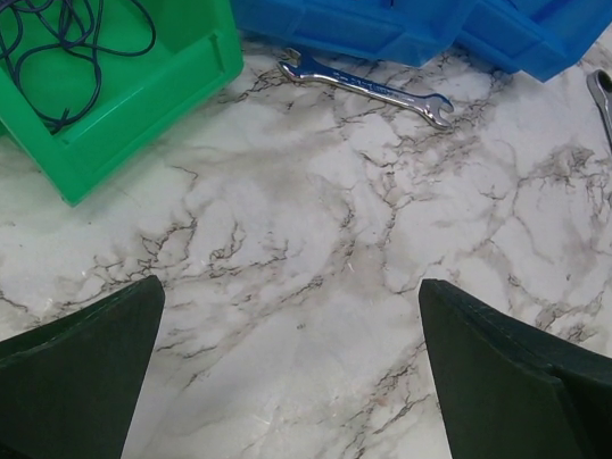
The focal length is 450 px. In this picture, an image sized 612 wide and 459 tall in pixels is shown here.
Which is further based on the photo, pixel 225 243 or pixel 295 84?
pixel 295 84

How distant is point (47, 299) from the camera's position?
20.5 centimetres

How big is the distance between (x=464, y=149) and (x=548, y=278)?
12.9 cm

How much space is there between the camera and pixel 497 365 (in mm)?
90

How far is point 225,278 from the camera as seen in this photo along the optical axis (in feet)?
0.804

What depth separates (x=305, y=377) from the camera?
24.9cm

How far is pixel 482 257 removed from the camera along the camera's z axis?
336 millimetres

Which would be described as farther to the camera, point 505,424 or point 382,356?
point 382,356

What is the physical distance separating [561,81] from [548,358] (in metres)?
0.470

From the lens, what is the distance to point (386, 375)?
0.893ft

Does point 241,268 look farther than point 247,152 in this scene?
No

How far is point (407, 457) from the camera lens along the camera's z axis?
0.264 metres

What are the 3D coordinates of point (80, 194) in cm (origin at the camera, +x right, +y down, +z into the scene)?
(-9.9, -1.5, 19.5)

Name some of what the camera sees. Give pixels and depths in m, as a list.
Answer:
- small wrench [366,84]: 0.327 m

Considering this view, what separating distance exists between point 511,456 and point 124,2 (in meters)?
0.278

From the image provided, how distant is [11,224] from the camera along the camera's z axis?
207 mm

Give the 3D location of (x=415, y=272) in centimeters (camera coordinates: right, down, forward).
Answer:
(7.5, 2.9, 30.4)

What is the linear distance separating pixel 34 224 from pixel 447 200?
0.879 feet
